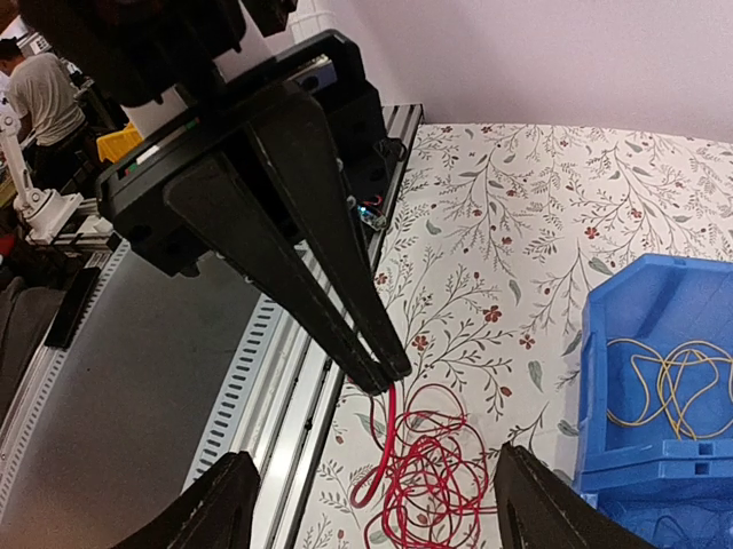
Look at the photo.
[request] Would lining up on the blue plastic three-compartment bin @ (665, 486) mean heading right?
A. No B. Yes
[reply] B. Yes
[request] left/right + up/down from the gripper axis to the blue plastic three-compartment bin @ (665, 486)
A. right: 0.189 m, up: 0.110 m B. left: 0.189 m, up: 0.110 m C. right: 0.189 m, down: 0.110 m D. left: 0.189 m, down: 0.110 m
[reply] C. right: 0.189 m, down: 0.110 m
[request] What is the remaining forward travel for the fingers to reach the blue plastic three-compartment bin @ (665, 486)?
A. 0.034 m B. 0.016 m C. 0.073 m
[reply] A. 0.034 m
